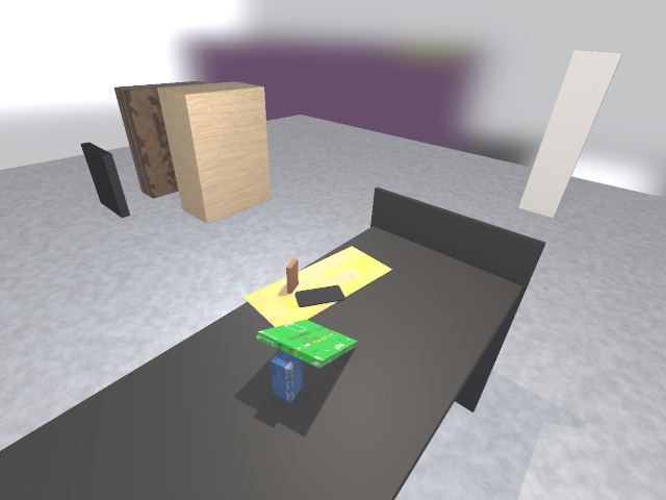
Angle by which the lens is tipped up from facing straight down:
58°
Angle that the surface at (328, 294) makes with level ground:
0°
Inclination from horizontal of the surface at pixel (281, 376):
90°
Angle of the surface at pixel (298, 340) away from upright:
58°
